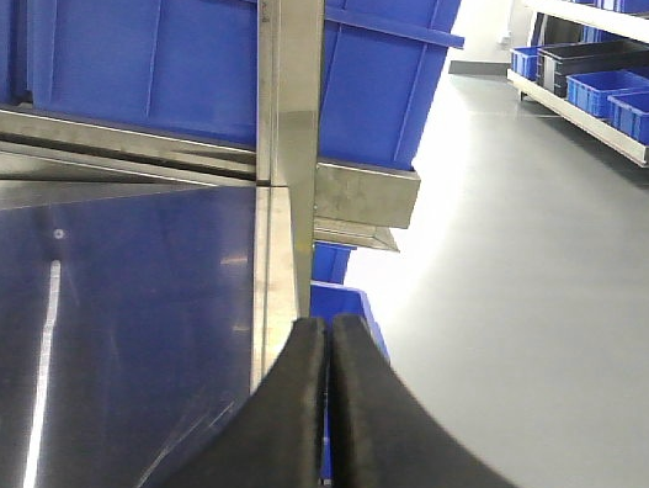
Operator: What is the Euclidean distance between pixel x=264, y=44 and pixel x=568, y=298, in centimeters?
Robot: 170.5
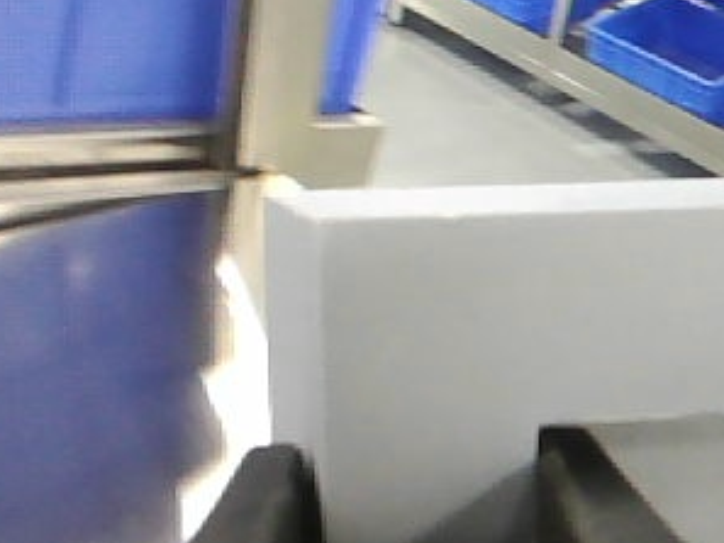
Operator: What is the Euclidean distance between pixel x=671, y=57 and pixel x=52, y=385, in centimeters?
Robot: 274.6
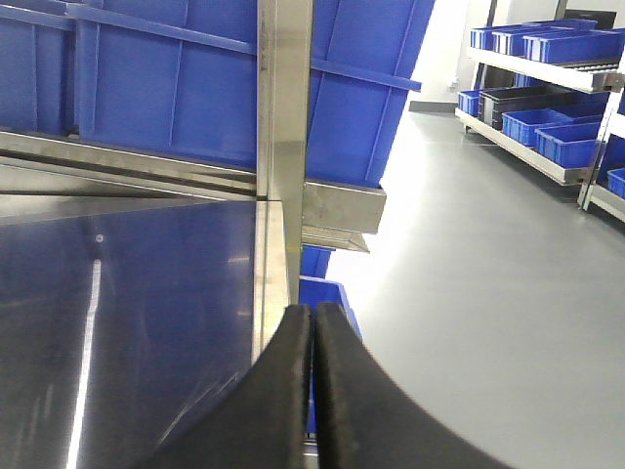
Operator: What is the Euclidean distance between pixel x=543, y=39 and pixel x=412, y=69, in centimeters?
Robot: 301.4
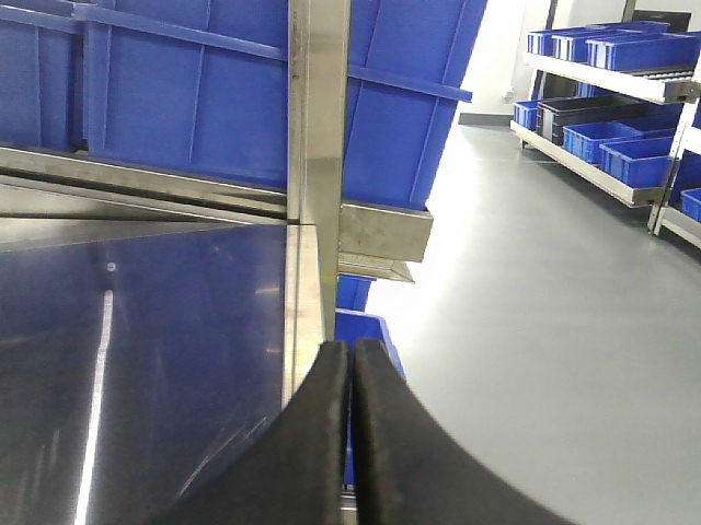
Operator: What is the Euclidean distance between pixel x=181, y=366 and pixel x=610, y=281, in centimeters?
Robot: 233.1
